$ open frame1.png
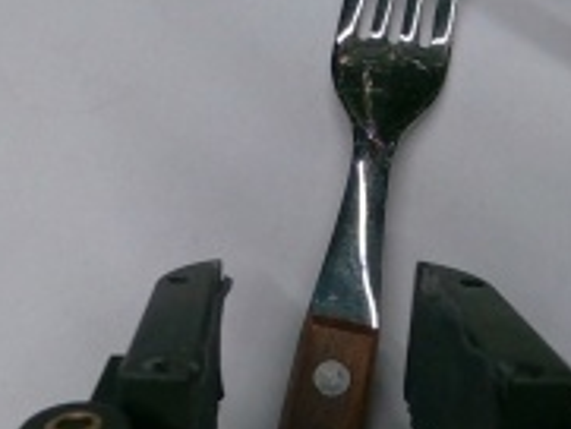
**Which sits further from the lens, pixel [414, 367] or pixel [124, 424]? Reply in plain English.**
Pixel [414, 367] is more distant.

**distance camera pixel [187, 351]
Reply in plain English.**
2.8 inches from the camera.

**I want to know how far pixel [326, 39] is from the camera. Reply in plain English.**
Somewhere near 5.9 inches.

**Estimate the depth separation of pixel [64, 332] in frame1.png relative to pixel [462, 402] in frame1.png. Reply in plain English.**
1.7 inches, approximately.

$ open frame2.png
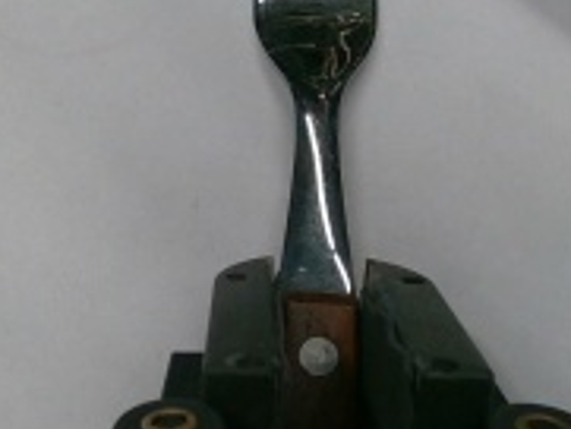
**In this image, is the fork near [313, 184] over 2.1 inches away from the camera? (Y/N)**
Y

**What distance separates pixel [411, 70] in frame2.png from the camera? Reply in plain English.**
It's 5.3 inches away.

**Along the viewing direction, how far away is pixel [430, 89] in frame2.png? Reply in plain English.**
Looks like 5.3 inches.

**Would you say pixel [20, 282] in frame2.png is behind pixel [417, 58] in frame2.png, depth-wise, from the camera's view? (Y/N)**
N

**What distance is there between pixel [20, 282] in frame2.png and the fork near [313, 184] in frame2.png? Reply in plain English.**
Just about 2.0 inches.

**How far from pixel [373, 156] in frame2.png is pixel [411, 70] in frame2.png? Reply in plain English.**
I'd say 0.8 inches.

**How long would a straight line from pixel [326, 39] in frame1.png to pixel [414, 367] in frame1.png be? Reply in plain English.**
3.1 inches or so.

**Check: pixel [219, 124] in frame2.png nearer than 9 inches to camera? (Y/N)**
Y

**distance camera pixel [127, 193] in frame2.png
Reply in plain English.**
I'd say 4.6 inches.

